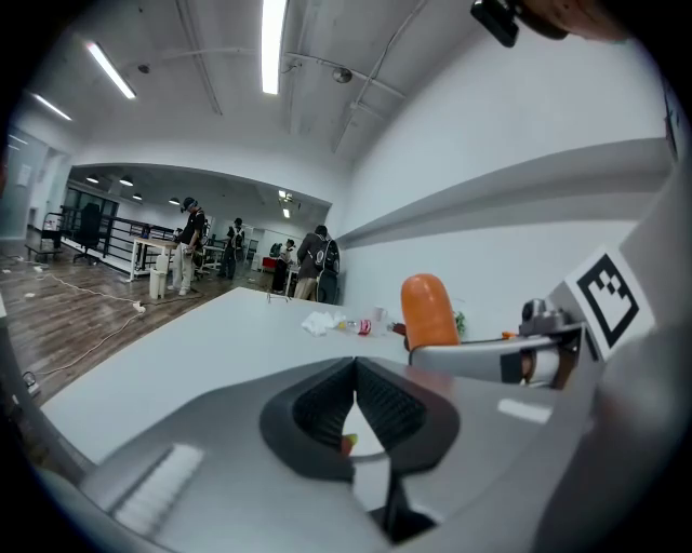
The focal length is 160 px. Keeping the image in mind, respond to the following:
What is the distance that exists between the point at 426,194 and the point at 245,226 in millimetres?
4708

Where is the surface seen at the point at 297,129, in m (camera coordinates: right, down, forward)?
(-0.866, -2.515, 2.157)

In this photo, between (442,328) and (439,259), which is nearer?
(442,328)

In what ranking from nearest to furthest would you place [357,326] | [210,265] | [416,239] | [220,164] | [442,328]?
1. [442,328]
2. [357,326]
3. [416,239]
4. [220,164]
5. [210,265]

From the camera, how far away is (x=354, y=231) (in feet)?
6.020

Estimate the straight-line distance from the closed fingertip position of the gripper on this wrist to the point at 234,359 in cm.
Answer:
32.3

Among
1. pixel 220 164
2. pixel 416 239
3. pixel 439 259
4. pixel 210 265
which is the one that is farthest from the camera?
pixel 210 265

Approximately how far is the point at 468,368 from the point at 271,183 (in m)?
3.012

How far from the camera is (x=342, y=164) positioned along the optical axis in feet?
8.660

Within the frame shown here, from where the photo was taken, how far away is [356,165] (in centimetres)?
244.4

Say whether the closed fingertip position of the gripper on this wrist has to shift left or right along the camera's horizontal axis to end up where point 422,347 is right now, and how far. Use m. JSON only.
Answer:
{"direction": "right", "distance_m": 0.048}

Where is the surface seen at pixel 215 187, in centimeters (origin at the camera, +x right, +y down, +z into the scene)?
(-382.8, -256.3, 358.7)

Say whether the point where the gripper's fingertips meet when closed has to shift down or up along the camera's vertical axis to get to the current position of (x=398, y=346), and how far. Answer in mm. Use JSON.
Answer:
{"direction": "down", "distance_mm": 215}

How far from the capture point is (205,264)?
3.695 meters

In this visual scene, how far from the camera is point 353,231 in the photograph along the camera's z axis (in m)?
1.843

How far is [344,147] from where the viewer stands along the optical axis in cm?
237.9

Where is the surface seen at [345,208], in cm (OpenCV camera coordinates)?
(-4.9, -101.8, 236.3)

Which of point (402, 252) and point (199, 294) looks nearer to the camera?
point (402, 252)

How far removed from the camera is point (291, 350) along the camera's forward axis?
390mm

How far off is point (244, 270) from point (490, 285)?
496.2 centimetres

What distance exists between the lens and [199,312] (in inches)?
15.78

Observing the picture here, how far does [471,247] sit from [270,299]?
100.2 cm

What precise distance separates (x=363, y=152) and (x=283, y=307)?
2632mm

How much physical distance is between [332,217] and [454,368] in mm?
2818

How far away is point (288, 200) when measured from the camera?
13.736 ft

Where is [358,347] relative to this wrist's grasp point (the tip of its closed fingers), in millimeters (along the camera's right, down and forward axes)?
(24, 178, 393)

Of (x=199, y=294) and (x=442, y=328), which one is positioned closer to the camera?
(x=442, y=328)
